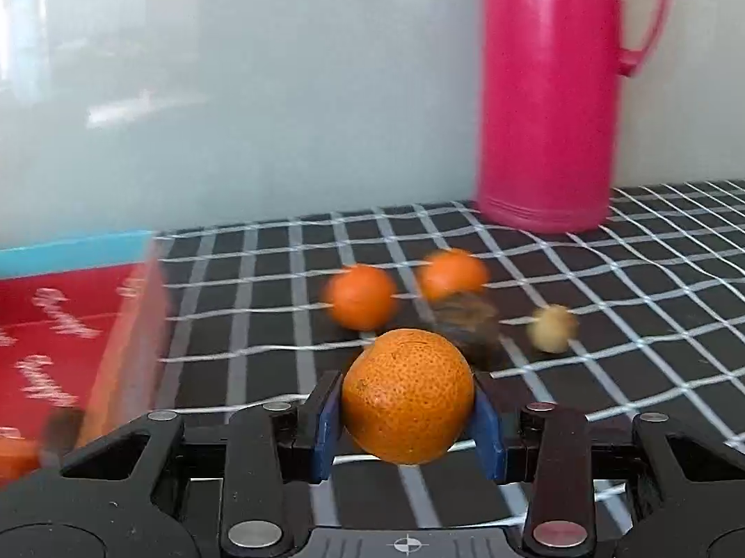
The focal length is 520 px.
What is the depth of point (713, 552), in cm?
5.1
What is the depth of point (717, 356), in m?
0.271
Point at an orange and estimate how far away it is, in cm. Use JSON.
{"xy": [406, 401], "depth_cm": 11.5}
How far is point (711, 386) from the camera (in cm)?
24.7
